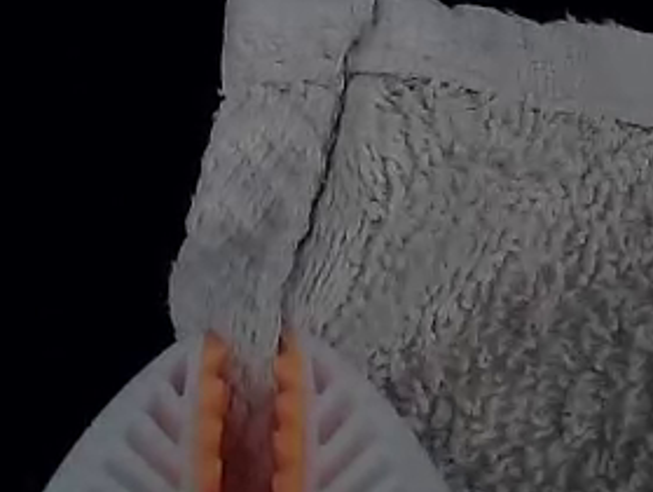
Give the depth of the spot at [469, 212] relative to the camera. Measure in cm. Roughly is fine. Its depth is about 17 centimetres.
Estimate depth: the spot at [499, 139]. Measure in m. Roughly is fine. Close to 0.17 metres.
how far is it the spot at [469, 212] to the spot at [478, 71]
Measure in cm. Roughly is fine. Roughly 2 centimetres.
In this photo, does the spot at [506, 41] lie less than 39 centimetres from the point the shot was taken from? Yes
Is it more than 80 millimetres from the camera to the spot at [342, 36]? Yes
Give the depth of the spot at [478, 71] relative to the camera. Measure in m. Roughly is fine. The spot at [478, 71] sits about 0.17 metres away.
